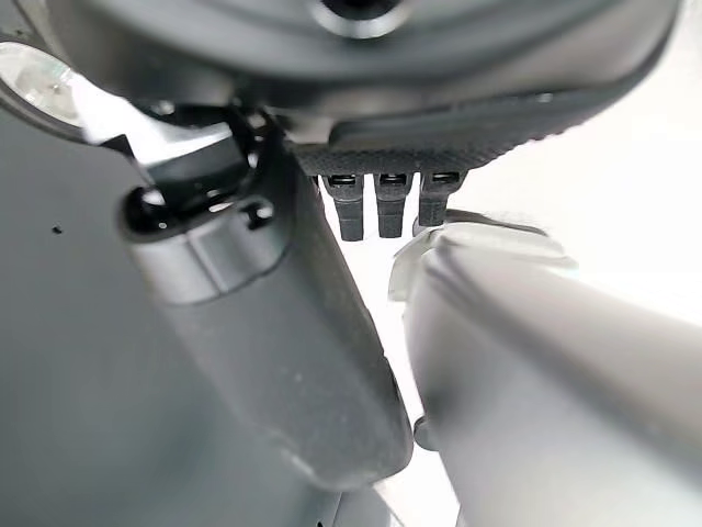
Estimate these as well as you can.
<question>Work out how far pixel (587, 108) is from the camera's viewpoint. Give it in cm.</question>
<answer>5.7 centimetres</answer>
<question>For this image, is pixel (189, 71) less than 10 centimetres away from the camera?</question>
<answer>yes</answer>
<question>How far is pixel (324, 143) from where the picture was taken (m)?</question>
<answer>0.068 metres</answer>
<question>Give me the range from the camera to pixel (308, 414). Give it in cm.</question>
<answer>8.1 centimetres</answer>
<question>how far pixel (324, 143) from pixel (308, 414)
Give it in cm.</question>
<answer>6.3 centimetres</answer>
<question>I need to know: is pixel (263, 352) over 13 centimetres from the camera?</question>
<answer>no</answer>
